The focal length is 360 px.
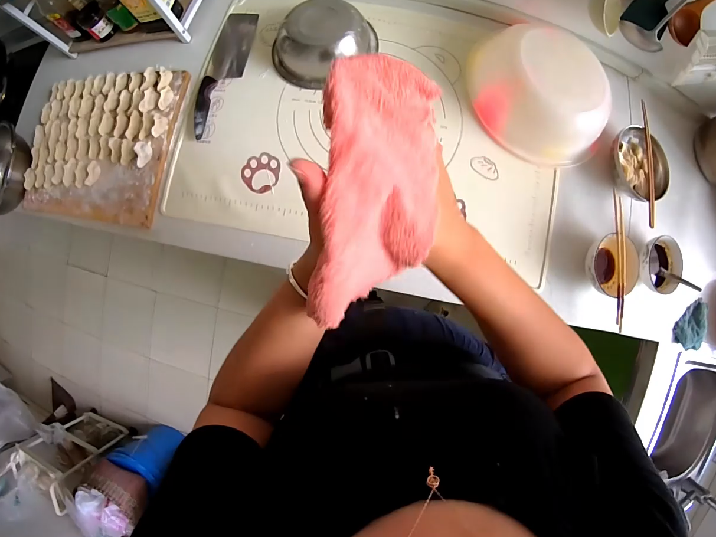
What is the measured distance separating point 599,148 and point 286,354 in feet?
2.196

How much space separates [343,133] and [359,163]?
0.066ft

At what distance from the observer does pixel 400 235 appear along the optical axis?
0.817 ft

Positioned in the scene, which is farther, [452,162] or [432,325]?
[452,162]

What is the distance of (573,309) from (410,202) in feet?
1.641

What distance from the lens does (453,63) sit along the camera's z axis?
58.2 centimetres

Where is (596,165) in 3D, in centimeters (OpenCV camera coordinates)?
(46.0, -20.0, 57.1)

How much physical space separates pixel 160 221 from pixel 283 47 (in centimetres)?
38.5

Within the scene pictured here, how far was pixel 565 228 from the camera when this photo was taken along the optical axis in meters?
0.579

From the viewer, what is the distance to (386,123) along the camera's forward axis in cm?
22.2

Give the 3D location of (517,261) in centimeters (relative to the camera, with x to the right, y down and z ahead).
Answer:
(27.6, -1.2, 58.7)

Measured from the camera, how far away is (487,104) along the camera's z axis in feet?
1.822

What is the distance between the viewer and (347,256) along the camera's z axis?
229 millimetres

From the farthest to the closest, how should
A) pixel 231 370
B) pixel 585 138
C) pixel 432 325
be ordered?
pixel 585 138 > pixel 432 325 > pixel 231 370

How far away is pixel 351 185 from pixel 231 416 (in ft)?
0.743

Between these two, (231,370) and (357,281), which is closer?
(357,281)

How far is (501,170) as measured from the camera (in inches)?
22.92

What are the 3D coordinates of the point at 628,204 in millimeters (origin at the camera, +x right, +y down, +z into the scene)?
(545, -131, 573)

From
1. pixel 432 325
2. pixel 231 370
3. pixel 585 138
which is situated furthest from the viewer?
pixel 585 138

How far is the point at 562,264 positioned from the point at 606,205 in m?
0.161

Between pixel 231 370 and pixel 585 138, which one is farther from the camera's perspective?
pixel 585 138

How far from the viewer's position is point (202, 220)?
588mm

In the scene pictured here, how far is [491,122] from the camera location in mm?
564
